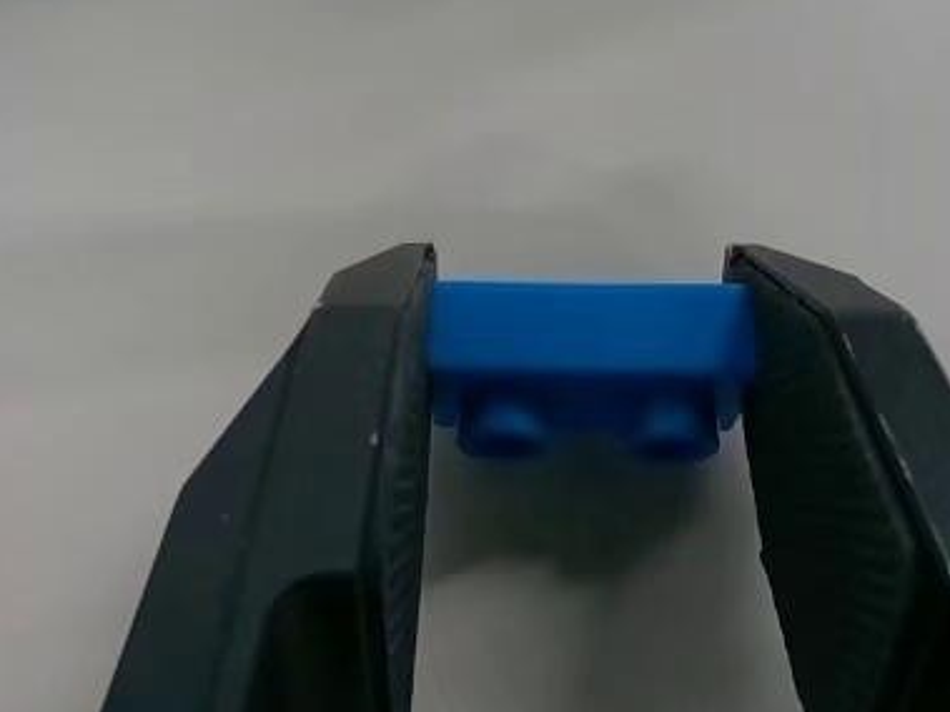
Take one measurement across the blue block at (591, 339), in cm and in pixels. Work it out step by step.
True size ~ 1.6 cm
Edges: (590, 431), (592, 283)
Size in the image = sqrt((592 - 590)**2 + (431 - 283)**2) = 148 px
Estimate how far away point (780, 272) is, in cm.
9.6
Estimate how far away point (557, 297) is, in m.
0.099
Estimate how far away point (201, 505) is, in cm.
6.6
